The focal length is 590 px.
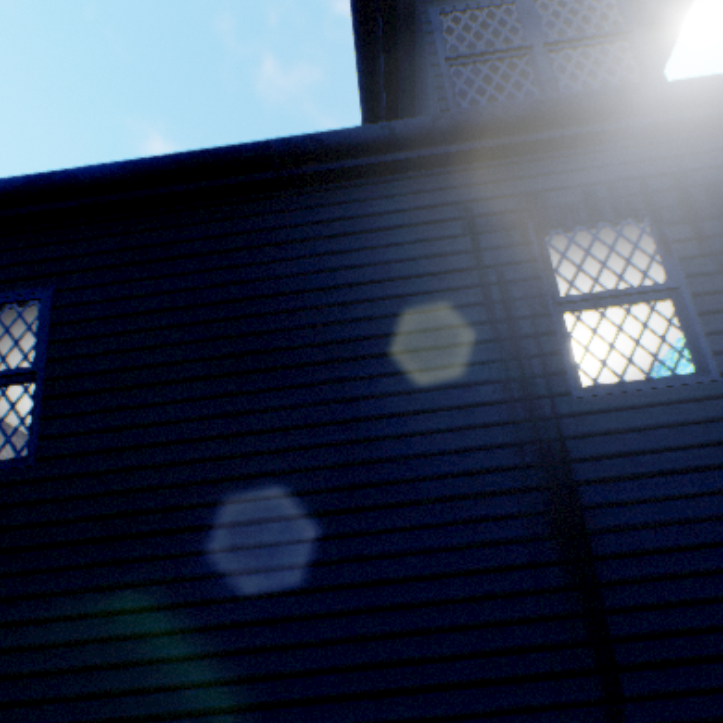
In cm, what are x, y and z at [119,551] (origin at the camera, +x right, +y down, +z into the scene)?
(-168, 133, 399)

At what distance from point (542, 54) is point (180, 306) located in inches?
169

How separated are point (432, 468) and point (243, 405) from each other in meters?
1.48

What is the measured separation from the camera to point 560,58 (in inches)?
301

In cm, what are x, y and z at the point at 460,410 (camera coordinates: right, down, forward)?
(71, 37, 427)

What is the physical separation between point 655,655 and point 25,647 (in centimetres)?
403

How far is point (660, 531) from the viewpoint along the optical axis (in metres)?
3.77

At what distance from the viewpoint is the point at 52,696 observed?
3.58 m

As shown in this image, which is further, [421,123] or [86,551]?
[421,123]

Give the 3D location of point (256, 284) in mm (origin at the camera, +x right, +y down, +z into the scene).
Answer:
(-856, -603, 4936)

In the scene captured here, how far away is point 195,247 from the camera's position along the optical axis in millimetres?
5162

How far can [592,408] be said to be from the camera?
4.20m

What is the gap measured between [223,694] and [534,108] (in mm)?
4865

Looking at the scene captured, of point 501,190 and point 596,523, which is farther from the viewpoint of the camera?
point 501,190

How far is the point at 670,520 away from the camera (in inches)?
150

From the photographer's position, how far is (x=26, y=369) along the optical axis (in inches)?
186

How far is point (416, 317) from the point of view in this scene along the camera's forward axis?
4.67m

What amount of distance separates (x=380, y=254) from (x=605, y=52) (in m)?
4.19

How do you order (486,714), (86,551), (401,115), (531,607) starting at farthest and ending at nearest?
(401,115), (86,551), (531,607), (486,714)

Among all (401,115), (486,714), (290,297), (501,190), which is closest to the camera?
(486,714)

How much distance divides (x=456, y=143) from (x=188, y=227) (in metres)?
2.37

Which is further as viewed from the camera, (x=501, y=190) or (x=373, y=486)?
(x=501, y=190)

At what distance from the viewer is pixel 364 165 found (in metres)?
5.22
